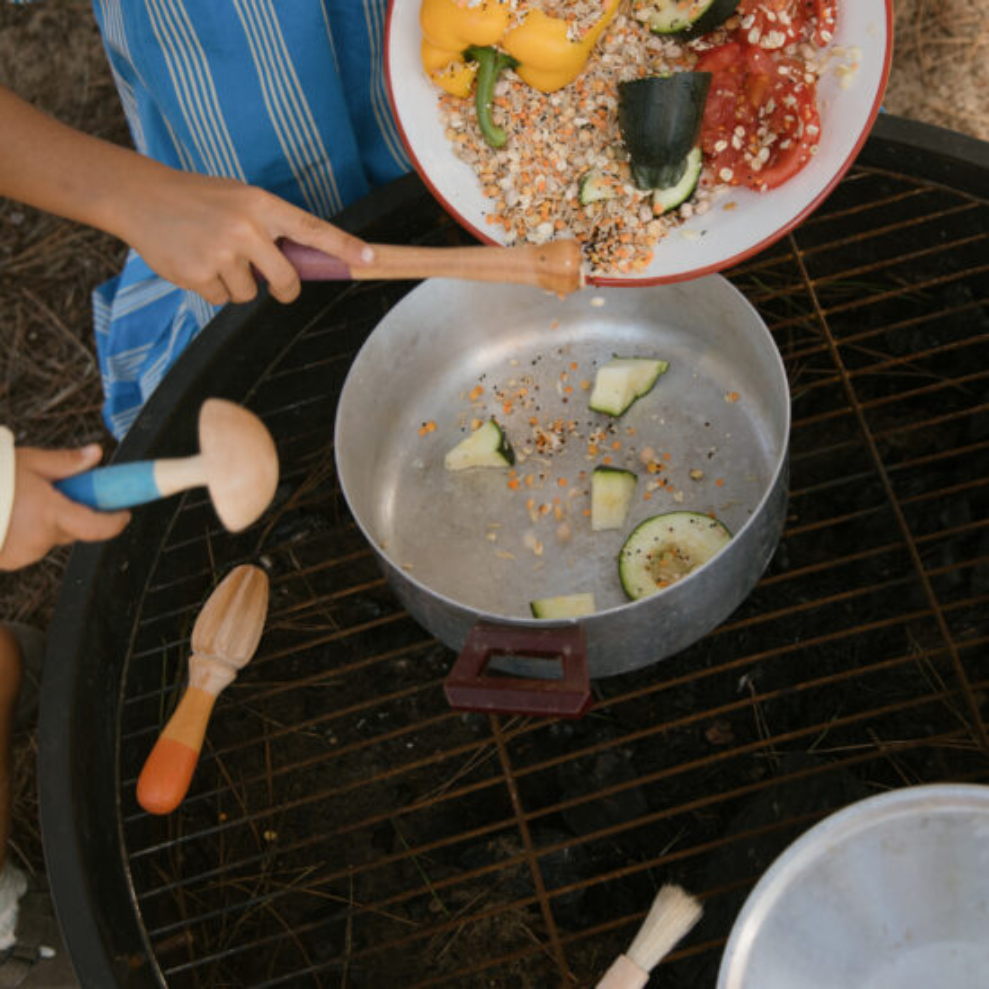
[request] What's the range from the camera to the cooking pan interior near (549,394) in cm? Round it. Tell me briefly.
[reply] 90cm, roughly.
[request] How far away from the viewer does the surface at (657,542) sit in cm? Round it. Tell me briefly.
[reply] Approximately 83cm.
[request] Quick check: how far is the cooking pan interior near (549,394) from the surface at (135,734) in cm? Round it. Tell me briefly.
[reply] Estimated: 28cm.
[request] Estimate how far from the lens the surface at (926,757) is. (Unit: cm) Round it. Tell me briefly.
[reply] Roughly 87cm from the viewpoint.
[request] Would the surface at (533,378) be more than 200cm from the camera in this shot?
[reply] no
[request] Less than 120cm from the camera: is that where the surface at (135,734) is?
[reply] yes
